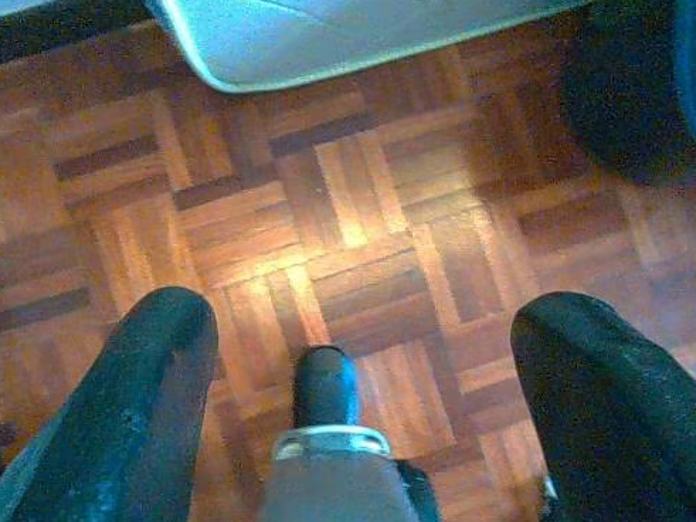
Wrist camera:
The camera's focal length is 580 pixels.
**How far from the camera would you say the spot at (20, 402) is?
A) 3606 mm
B) 620 mm
C) 2005 mm
D) 1115 mm**
B) 620 mm

**How far from the camera would you say the spot at (495, 105) is?
A) 1311 mm
B) 684 mm**
B) 684 mm

**How far from the camera would you say the spot at (437, 132) is?
A) 678 mm
B) 1478 mm
C) 311 mm**
A) 678 mm

